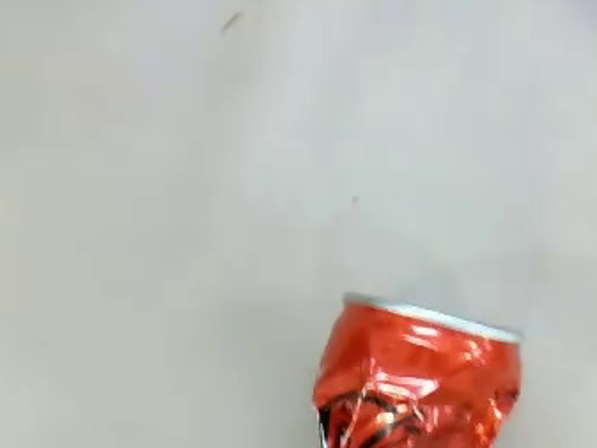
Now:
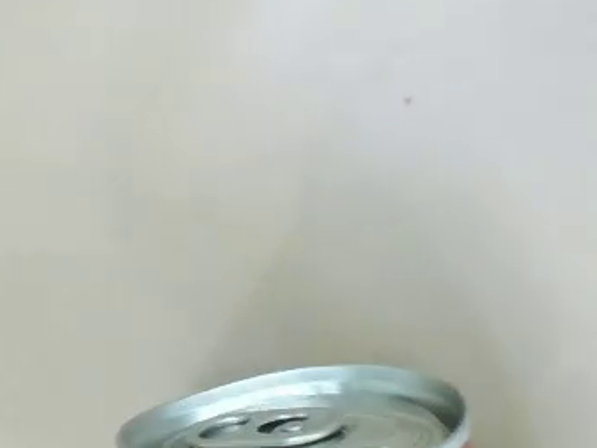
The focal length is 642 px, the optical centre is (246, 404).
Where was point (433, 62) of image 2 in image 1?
[368, 171]
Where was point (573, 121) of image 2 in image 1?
[467, 190]
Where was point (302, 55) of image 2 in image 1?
[285, 181]
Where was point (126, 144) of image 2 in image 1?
[181, 252]
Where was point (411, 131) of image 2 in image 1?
[361, 219]
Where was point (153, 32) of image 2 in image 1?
[188, 177]
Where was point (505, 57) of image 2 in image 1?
[415, 157]
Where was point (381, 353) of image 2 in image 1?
hidden
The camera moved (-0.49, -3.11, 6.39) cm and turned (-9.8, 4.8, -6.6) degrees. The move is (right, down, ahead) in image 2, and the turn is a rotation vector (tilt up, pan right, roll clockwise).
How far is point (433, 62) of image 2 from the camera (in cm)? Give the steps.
Same point in image 1: (368, 171)
Lens distortion: too large to triangulate
Estimated depth ≈ 11.1 cm
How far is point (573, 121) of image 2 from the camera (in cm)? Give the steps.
Same point in image 1: (467, 190)
Lens distortion: too large to triangulate
Estimated depth ≈ 11.0 cm
